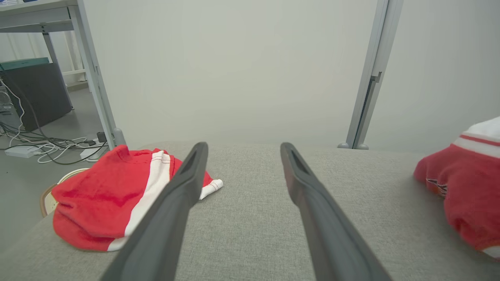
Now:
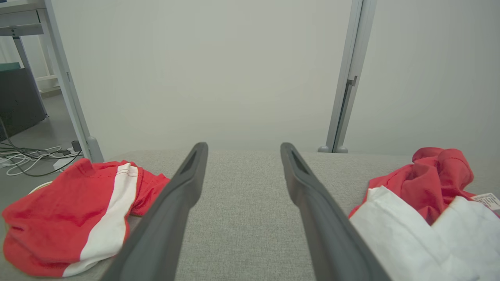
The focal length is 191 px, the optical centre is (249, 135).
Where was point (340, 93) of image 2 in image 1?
[362, 90]
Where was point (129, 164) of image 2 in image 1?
[162, 152]
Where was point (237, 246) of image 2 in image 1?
[267, 231]
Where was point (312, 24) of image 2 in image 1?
[336, 19]
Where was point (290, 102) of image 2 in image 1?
[310, 98]
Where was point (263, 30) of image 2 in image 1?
[286, 25]
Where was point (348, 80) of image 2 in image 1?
[372, 76]
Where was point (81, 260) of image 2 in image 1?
[124, 236]
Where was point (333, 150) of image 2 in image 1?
[353, 147]
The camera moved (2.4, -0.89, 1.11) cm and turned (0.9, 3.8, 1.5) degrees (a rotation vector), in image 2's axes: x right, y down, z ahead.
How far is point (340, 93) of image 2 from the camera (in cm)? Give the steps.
Same point in image 1: (362, 90)
Lens distortion: small
With the camera's turn undone = (362, 90) rotated by (-0.9, -3.8, -1.5) degrees = (344, 92)
Disparity in x = 344 - 340 = 4 px, too small to triangulate
Estimated depth ~ 65.3 cm
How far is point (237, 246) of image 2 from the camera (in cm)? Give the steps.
Same point in image 1: (267, 231)
Lens distortion: small
With the camera's turn undone = (267, 231) rotated by (-0.9, -3.8, -1.5) degrees = (257, 234)
Disparity in x = 257 - 237 = 20 px
Pixels from centre = 257 - 249 = 8 px
Depth = (focal length * move right - pixels from centre * move ahead) / disparity = (191 * 2.4 - 8 * 1.11) / 20 = (458.4 - 8.88) / 20 = 449.52 / 20 = 22.5 cm
